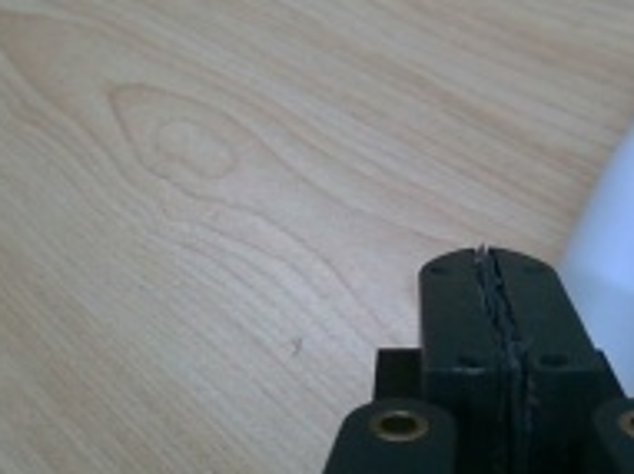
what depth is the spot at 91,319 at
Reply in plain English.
The distance between the lens and the spot at 91,319 is 16.0 centimeters.
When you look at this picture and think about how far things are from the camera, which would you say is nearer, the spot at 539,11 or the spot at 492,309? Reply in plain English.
In this photo, of the spot at 539,11 and the spot at 492,309, the one closer to the camera is the spot at 492,309.
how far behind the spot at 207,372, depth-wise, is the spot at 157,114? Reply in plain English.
Relative to the spot at 207,372, the spot at 157,114 is further back by 4.0 centimeters.
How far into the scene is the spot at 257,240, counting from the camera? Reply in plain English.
In this image, the depth of the spot at 257,240 is roughly 16.1 centimeters.
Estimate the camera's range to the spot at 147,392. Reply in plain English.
From where the picture was taken, the spot at 147,392 is about 14.8 centimeters away.
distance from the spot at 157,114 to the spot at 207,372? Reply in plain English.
The 3D distance between the spot at 157,114 and the spot at 207,372 comes to 7.2 centimeters.
